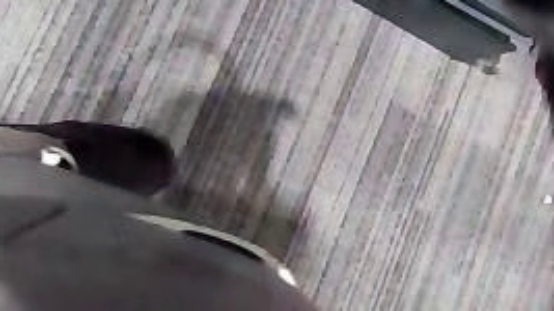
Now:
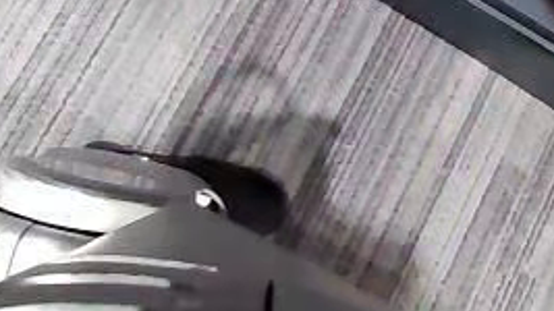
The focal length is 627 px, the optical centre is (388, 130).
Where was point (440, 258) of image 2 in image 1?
[336, 203]
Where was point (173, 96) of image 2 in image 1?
[36, 58]
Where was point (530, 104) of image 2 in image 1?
[415, 46]
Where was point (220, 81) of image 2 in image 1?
[88, 40]
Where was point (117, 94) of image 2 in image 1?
out of view
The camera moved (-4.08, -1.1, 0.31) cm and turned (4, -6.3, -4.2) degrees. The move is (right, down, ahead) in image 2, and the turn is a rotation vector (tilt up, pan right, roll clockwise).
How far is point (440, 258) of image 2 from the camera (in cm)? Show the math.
In image 1: (336, 203)
Lens distortion: small
Corrected for the turn = (336, 203) rotated by (-4, 6.3, 4.2) degrees = (398, 246)
Parallax in x = 398 - 440 = -42 px
Pixels from centre = 398 - 388 = 10 px
Depth = (focal length × move right - pixels from centre × move ahead) / parallax = (627 × (-4.08) - 10 × 0.31) / (-42) = (-2558.16 - 3.1) / (-42) = -2561.26 / (-42) = 61.0 cm
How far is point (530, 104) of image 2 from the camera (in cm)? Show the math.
In image 1: (415, 46)
Lens distortion: small
Corrected for the turn = (415, 46) rotated by (-4, 6.3, 4.2) degrees = (489, 94)
Parallax in x = 489 - 530 = -41 px
Pixels from centre = 489 - 388 = 101 px
Depth = (focal length × move right - pixels from centre × move ahead) / parallax = (627 × (-4.08) - 101 × 0.31) / (-41) = (-2558.16 - 31.31) / (-41) = -2589.47 / (-41) = 63.2 cm
